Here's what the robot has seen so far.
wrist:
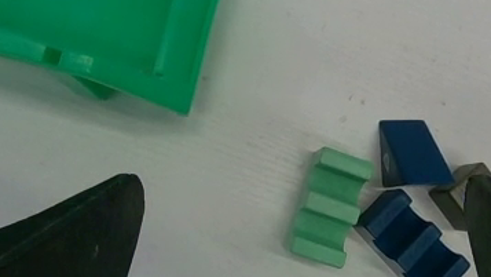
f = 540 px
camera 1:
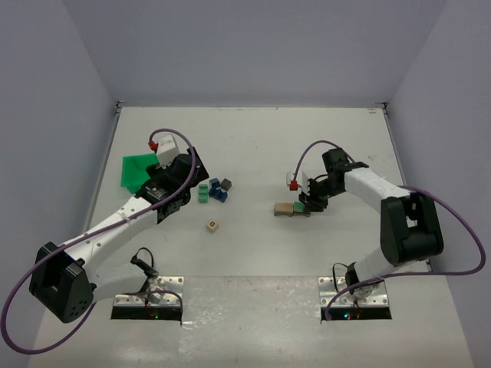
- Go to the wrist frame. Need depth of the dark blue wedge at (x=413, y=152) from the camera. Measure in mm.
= 306
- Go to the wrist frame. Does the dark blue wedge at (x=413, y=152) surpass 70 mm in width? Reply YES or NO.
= NO
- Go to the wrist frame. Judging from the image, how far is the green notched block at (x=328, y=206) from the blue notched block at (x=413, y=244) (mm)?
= 52
